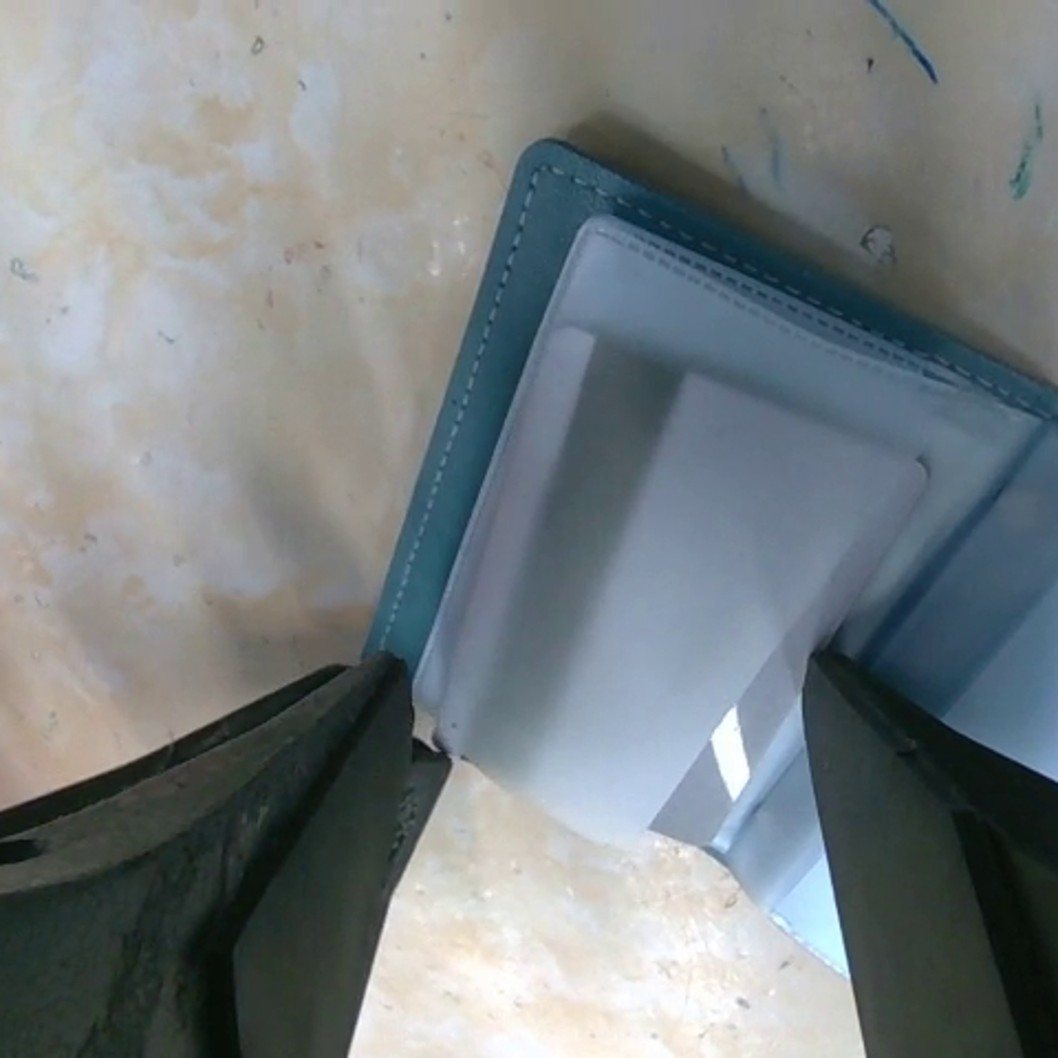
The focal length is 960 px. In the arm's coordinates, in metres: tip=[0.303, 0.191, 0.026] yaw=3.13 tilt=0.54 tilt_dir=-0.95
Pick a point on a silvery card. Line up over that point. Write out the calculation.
Silvery card: at (695, 596)
Where the gripper would land: (616, 659)
Error right in the picture: about 0.013 m
Error up in the picture: about 0.013 m
Picture right, in the arm's axes = (cos(yaw), sin(yaw)) = (cos(3.13), sin(3.13)) = (-1.000, 0.012)
Picture up, in the arm's axes = (-sin(yaw), cos(yaw)) = (-0.012, -1.000)
Move = error right * picture right + error up * picture up = 0.013 * (-1.000, 0.012) + 0.013 * (-0.012, -1.000) = (-0.013, -0.013) m
New position = tip + move = (0.303, 0.191) + (-0.013, -0.013) = (0.290, 0.178) m
Distance to move = sqrt((-0.013)^2 + (-0.013)^2) = 0.018 m
Lined up before the move (within 0.02 m)? 0.018 < 0.02, so yes
